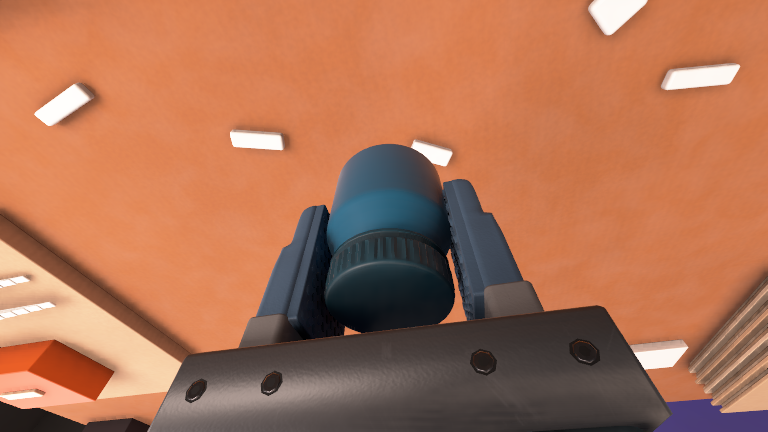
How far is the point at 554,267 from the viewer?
18.59 inches

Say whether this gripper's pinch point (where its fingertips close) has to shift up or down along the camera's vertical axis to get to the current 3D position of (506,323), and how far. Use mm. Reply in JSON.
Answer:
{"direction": "down", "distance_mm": 17}

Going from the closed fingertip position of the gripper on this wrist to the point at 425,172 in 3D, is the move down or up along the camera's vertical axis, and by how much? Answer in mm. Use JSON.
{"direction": "up", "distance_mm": 22}

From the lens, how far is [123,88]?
298 mm

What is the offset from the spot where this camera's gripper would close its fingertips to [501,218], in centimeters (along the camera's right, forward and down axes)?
(15.5, 27.6, -0.2)

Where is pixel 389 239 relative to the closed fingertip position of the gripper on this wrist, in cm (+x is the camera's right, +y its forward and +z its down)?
(-0.2, -4.3, 0.2)

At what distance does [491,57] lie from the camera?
0.281m

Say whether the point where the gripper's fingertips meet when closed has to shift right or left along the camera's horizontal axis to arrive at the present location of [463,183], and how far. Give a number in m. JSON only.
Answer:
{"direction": "right", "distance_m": 0.026}

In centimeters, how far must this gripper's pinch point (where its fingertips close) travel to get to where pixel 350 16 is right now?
22.1

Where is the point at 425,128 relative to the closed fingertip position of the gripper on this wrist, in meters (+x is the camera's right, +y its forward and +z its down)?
(0.041, 0.194, -0.099)

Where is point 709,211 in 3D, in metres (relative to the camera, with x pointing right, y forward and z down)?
(0.432, 0.401, -0.006)

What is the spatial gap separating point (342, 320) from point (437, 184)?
62 millimetres

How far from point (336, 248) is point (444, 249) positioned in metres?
0.038

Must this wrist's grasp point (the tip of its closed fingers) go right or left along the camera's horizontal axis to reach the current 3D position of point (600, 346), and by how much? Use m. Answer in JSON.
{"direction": "right", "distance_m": 0.035}

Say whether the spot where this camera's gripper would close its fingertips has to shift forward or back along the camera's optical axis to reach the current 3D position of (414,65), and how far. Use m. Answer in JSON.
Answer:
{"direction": "forward", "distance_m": 0.154}

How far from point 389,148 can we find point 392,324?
0.221 feet

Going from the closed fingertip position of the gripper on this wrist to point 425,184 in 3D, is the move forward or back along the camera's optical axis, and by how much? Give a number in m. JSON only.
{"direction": "back", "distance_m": 0.022}

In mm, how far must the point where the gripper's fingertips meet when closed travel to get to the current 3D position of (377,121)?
217

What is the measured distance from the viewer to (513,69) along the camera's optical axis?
0.288 meters

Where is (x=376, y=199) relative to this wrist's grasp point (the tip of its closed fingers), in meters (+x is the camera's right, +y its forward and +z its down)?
(-0.006, -0.032, -0.010)
